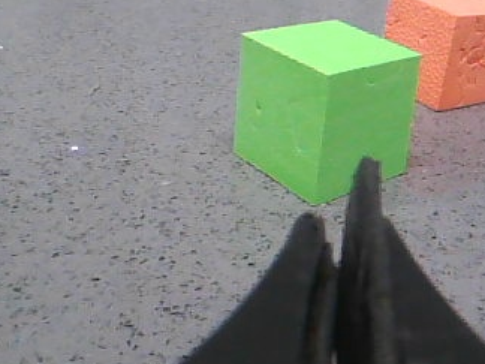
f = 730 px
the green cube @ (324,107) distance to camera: 30.3 centimetres
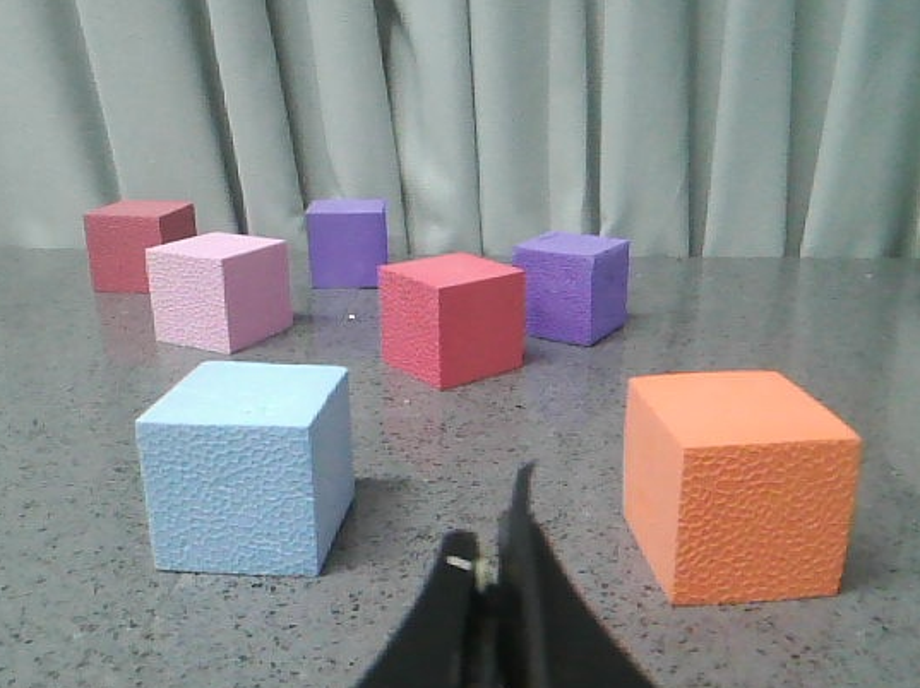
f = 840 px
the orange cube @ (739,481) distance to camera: 26.9 centimetres
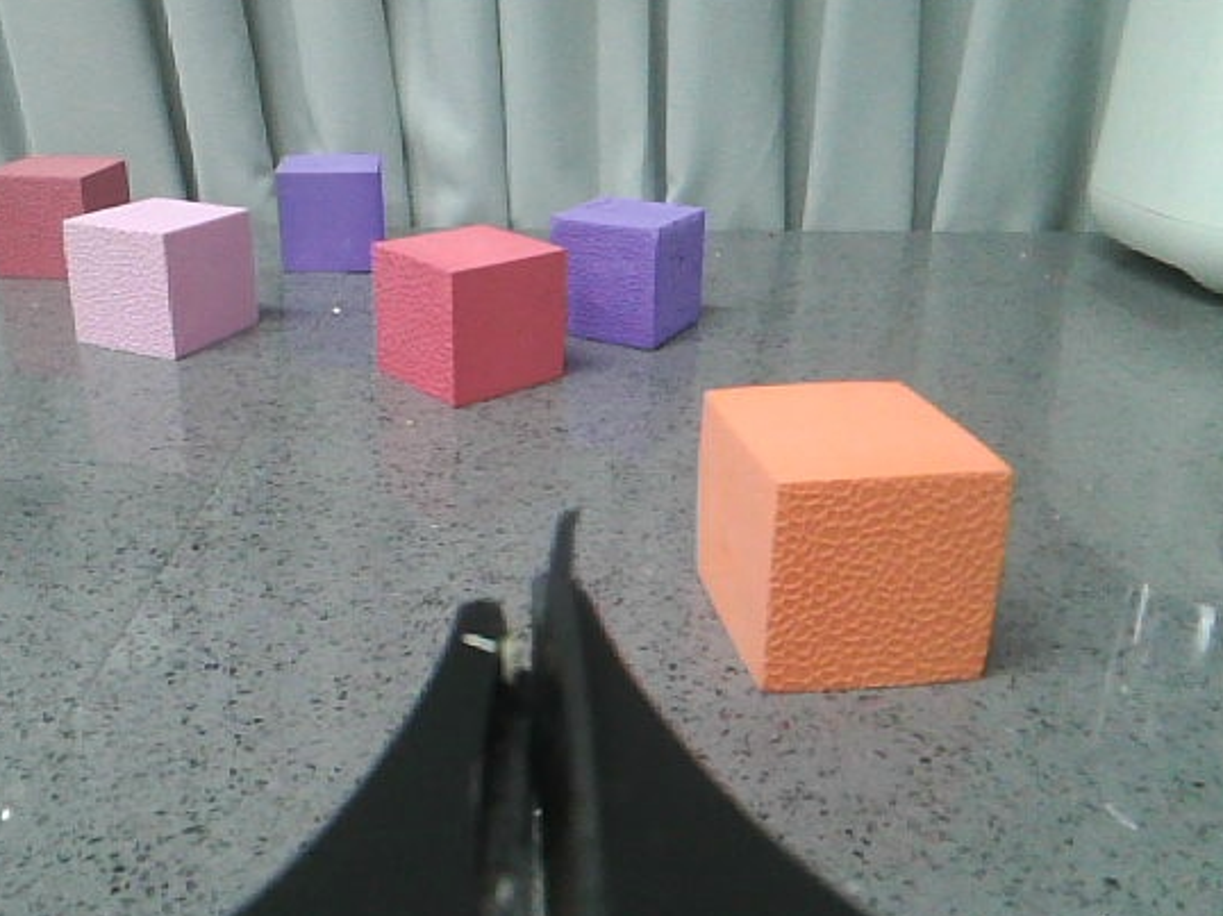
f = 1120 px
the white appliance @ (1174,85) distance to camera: 59.3 centimetres
